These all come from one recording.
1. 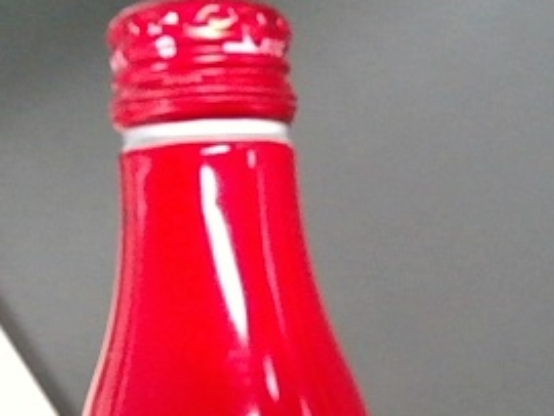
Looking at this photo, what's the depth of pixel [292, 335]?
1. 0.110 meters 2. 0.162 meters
1
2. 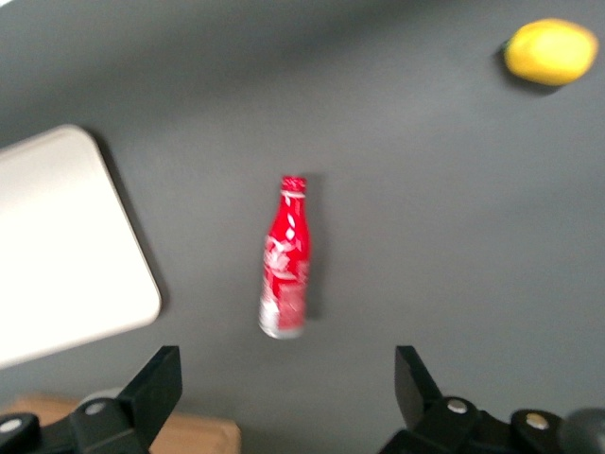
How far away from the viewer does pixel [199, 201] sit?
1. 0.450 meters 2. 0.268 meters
1
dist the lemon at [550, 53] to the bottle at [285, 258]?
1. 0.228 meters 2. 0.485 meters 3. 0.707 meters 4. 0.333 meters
4
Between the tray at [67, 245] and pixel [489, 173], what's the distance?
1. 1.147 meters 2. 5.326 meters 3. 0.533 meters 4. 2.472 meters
3
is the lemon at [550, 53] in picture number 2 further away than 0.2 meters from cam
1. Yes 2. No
1
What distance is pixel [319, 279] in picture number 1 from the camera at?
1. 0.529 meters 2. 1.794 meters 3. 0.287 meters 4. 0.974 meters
1
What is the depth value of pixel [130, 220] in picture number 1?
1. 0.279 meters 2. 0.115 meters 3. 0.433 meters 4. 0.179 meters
2
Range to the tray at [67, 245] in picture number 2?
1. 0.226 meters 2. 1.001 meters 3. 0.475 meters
3
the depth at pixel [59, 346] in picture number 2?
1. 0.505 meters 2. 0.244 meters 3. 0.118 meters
1
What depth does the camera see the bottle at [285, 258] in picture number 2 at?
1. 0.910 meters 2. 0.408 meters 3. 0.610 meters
2
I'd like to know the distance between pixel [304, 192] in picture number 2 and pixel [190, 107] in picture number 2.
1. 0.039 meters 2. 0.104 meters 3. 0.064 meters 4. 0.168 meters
4
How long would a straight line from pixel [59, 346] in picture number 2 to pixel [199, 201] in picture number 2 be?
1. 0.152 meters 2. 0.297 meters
2
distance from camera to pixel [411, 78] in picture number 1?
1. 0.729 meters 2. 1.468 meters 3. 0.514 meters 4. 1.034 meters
3
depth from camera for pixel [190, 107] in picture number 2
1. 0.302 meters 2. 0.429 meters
2
